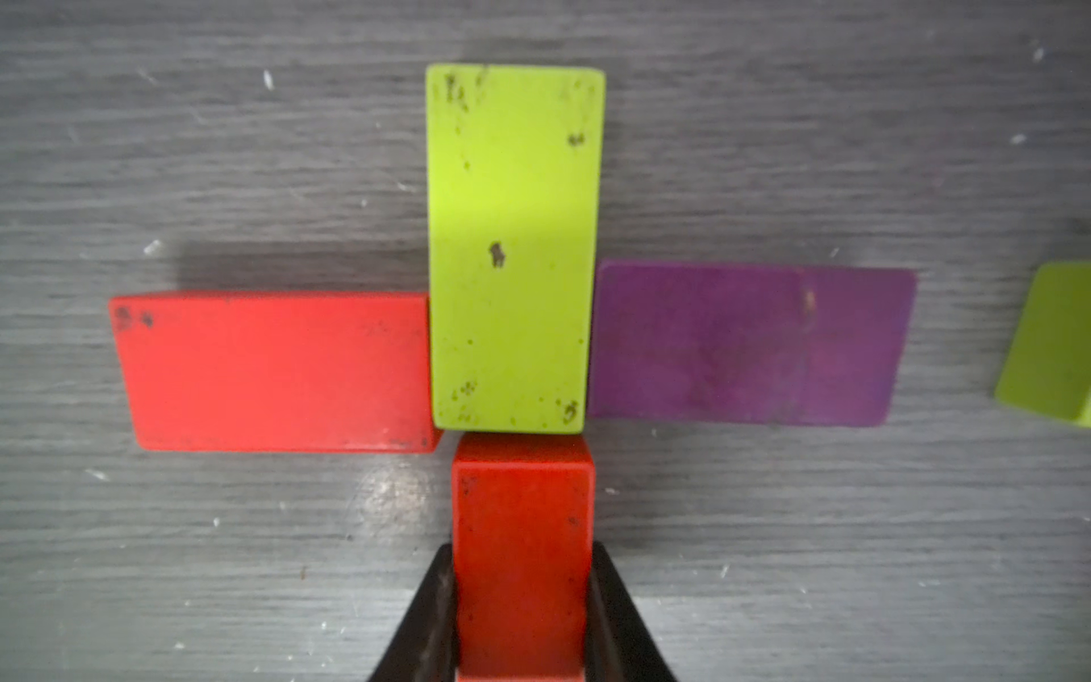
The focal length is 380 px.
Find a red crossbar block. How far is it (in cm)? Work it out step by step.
Position in the image: (255, 370)
Endpoints: (122, 370), (429, 372)
Size in pixels = sqrt((429 - 122)^2 + (372 - 370)^2) = 307 px
Actual size: about 6.0 cm
Distance from the camera = focal length * actual size / size in pixels = 380 * 6.0 / 307 = 7.4 cm
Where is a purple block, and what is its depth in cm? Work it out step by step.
Position in the image: (756, 344)
Endpoints: (592, 338), (902, 349)
Size in pixels = sqrt((902 - 592)^2 + (349 - 338)^2) = 310 px
Actual size: about 5.7 cm
Distance from the camera = focal length * actual size / size in pixels = 380 * 5.7 / 310 = 7.0 cm
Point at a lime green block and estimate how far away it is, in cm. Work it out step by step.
Position in the image: (540, 328)
Endpoints: (429, 245), (594, 252)
Size in pixels = sqrt((594 - 429)^2 + (252 - 245)^2) = 165 px
Actual size: about 2.9 cm
Distance from the camera = focal length * actual size / size in pixels = 380 * 2.9 / 165 = 6.7 cm
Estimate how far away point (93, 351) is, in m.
0.088
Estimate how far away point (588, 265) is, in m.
0.067
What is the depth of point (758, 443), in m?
0.088
